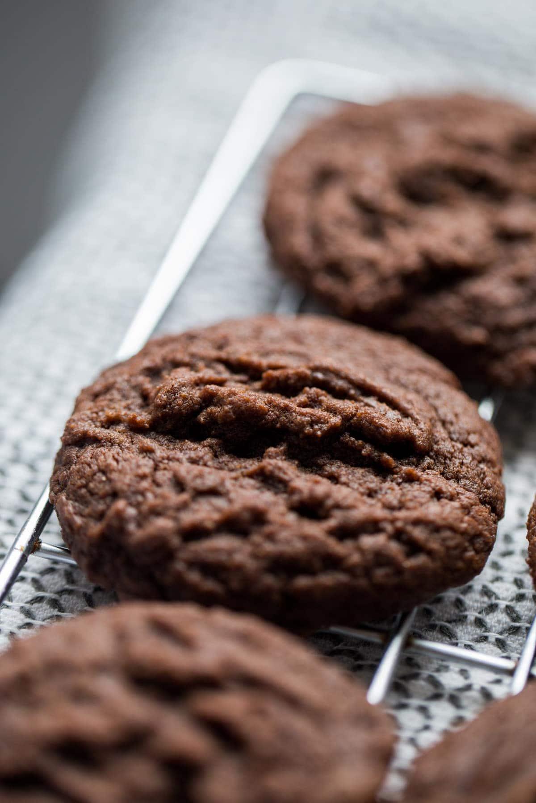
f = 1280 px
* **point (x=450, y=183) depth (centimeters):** 28
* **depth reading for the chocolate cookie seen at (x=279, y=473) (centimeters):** 22
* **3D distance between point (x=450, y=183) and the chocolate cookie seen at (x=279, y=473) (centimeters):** 10
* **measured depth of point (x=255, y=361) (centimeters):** 23
